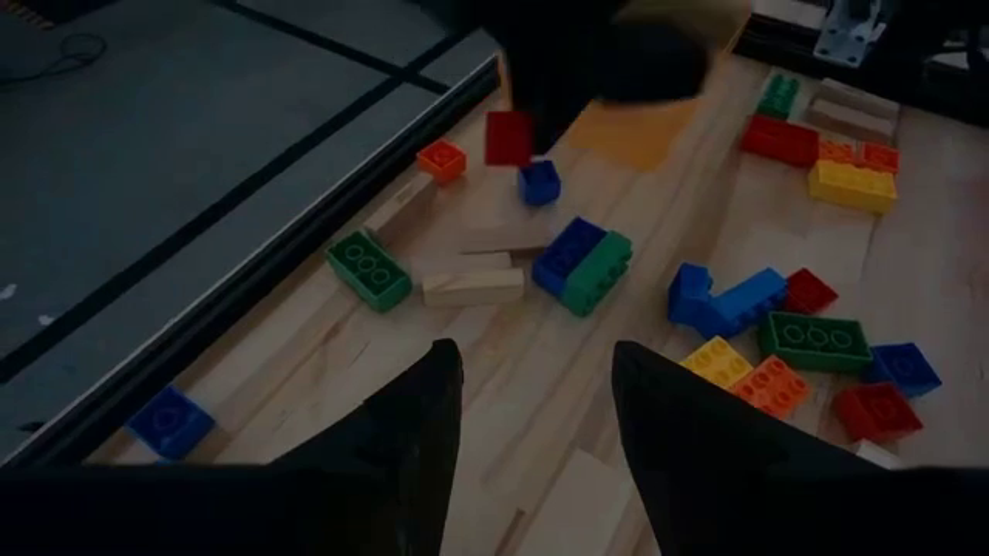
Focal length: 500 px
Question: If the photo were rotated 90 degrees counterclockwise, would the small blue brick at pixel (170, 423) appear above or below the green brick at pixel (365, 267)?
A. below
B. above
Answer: A

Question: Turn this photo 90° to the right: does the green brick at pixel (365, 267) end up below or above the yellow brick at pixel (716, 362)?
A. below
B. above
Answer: B

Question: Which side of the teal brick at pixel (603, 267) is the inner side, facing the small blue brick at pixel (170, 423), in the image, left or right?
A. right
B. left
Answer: B

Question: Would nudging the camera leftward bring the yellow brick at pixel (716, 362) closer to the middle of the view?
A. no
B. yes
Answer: A

